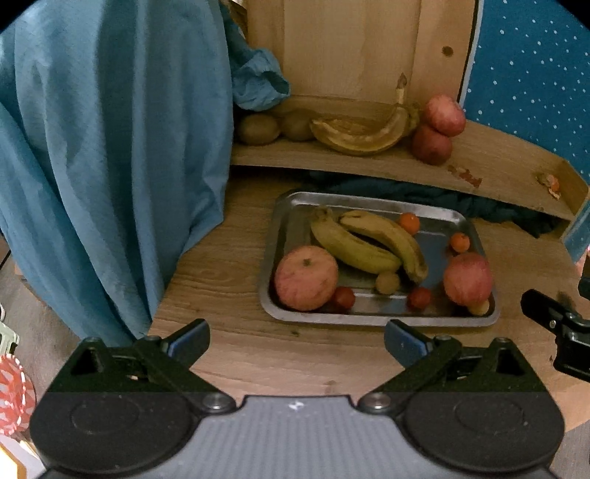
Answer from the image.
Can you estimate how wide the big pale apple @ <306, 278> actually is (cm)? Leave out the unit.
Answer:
6.1
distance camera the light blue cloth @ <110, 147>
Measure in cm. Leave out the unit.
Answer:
19.2
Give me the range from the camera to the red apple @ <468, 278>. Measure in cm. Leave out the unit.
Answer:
24.5
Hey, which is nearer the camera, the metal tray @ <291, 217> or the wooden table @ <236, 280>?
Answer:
wooden table
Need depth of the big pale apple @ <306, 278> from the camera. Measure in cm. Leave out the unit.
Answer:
24.8
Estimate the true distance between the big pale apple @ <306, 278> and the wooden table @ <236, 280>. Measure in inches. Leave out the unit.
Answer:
3.8
